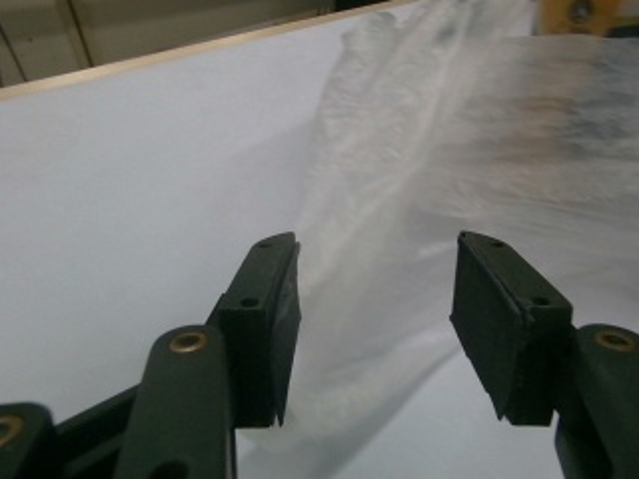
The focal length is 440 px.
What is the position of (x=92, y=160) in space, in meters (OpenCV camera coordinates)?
(-0.148, -0.052, 0.288)

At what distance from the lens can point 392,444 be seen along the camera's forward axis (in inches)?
6.64

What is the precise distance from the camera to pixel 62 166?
0.28 metres

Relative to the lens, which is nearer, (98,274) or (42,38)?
(98,274)

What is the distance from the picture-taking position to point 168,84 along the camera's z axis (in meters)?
0.37

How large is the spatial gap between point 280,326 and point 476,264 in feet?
0.13

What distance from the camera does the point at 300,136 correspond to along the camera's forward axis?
31.8 cm

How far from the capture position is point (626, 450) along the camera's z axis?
48 mm

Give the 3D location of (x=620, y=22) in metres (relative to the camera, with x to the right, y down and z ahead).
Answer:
(0.131, -0.095, 0.183)

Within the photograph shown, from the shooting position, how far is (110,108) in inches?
13.19

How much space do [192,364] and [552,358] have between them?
0.06 m

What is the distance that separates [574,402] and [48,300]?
22.1 centimetres

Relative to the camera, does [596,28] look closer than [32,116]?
Yes

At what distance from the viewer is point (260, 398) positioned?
0.245ft

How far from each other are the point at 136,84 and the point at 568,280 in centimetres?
35.1

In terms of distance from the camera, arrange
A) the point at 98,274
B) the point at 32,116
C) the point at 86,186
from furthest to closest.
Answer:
1. the point at 32,116
2. the point at 86,186
3. the point at 98,274

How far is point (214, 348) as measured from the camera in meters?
0.07

